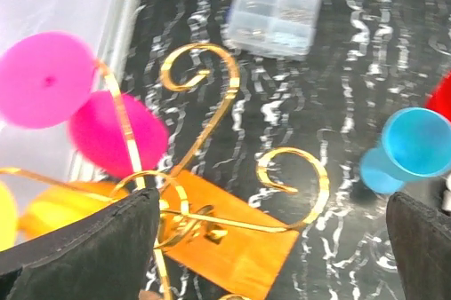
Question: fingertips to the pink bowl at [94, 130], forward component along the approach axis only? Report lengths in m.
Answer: 0.152 meters

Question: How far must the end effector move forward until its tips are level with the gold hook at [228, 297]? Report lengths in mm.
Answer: 109 millimeters

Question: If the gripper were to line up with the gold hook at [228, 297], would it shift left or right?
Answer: Left

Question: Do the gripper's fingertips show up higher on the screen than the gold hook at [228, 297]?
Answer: Yes

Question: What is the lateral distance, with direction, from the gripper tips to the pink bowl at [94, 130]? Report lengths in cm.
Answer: Left by 16.1 centimeters

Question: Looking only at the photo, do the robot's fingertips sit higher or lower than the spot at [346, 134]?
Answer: Lower

